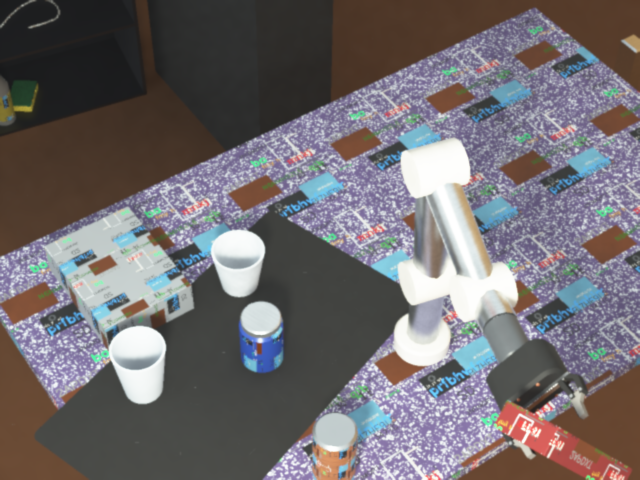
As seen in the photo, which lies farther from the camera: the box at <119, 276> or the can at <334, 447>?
the box
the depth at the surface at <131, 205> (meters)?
2.29 m
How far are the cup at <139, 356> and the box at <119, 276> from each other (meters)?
0.15 m
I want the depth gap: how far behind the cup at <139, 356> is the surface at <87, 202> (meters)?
1.36 m
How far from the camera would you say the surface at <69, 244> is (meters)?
2.14 m
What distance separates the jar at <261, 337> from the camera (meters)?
1.98 m
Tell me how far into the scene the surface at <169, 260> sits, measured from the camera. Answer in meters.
2.12 m
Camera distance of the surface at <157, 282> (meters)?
2.09 m
